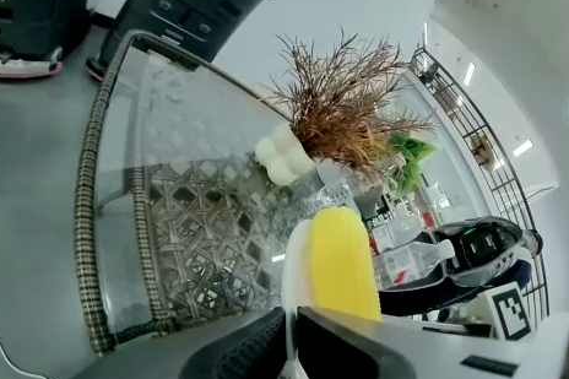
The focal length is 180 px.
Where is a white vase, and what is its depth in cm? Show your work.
Pixel: (281, 152)
Edges: (269, 136), (297, 178)
Span in the image = √((297 - 269)² + (178 - 136)²) = 50 px
True span ≈ 8.2 cm
Depth = focal length · true span / span in the image = 180 · 8.2 / 50 = 29.5 cm
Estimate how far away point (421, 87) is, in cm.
350.6
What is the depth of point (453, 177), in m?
3.357
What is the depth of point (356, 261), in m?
0.132
